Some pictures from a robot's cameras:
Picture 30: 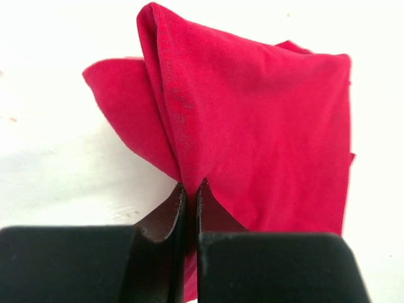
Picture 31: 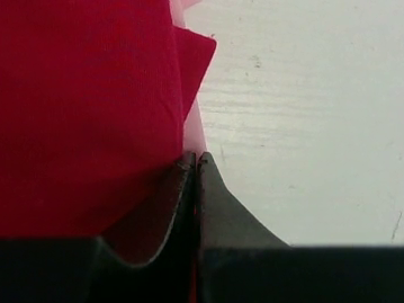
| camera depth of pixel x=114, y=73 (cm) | 13.5 |
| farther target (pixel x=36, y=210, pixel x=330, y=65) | pixel x=330, y=65 |
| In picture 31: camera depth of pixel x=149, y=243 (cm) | 7.9 |
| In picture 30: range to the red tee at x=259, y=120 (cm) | 20.4 |
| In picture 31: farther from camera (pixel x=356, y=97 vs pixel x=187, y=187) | pixel x=356, y=97 |
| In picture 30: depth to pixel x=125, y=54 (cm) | 20.7 |
